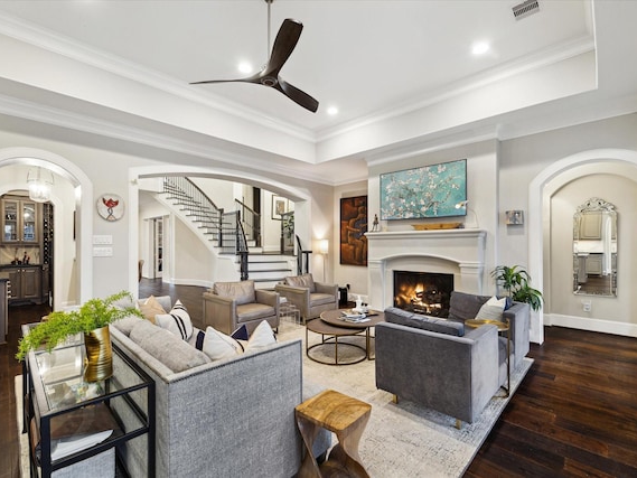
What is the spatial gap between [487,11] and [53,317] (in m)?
4.22

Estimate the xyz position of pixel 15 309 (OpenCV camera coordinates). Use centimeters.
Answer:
(-624, 145, 632)

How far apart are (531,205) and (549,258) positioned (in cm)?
149

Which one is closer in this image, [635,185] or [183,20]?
[183,20]

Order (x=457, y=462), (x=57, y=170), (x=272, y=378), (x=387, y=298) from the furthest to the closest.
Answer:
(x=387, y=298) > (x=57, y=170) > (x=457, y=462) > (x=272, y=378)

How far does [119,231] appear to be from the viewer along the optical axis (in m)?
4.40

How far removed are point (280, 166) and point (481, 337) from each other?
196 inches

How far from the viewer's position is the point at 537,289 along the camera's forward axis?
445cm

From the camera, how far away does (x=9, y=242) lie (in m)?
6.73

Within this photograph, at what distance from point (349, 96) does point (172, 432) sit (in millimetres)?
4578

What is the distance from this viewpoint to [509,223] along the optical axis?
4.64 m

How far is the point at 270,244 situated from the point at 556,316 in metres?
7.84

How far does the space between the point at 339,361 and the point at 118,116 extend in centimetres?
418

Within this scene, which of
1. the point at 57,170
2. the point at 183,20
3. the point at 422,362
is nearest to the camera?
the point at 422,362

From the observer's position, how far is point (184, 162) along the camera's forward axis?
5.12m

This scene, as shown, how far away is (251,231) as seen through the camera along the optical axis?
34.5 feet

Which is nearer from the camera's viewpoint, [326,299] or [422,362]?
[422,362]

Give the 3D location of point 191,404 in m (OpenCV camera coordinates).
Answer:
(-0.57, 0.74, 1.39)

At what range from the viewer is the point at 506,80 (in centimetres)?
407

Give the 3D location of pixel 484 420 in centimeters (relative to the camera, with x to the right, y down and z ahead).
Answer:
(131, 144, 251)

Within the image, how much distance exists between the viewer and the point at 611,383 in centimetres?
320

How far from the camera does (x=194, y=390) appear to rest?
1.39 m

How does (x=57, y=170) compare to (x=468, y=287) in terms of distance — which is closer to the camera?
(x=57, y=170)
